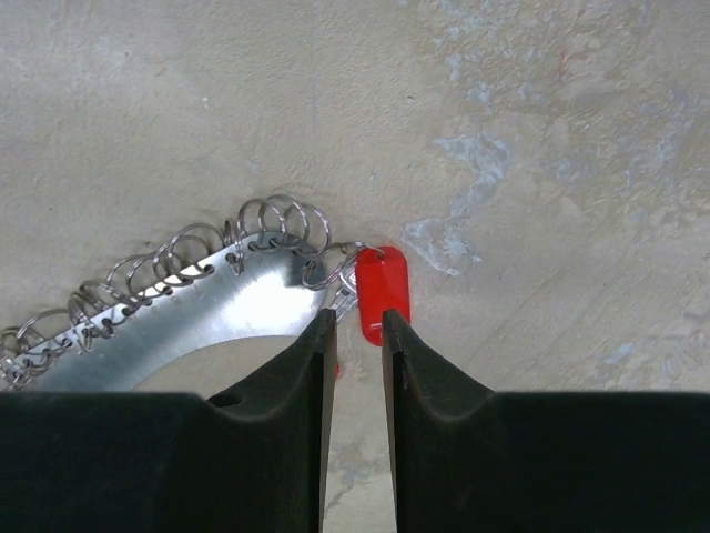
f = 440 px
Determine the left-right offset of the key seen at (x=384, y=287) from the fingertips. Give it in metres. 0.010m right
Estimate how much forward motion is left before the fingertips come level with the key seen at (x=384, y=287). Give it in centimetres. 2.8cm
